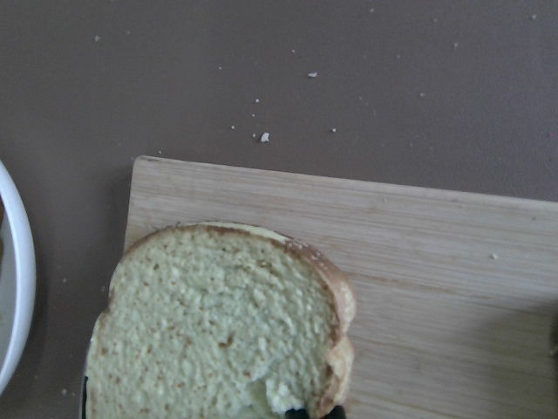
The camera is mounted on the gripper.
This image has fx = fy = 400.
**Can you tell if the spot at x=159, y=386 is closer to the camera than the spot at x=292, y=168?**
yes

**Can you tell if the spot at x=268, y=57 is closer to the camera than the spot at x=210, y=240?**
no

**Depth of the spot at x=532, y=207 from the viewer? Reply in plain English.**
It's roughly 6.0in from the lens.

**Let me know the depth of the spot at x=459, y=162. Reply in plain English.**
Close to 6.9in.

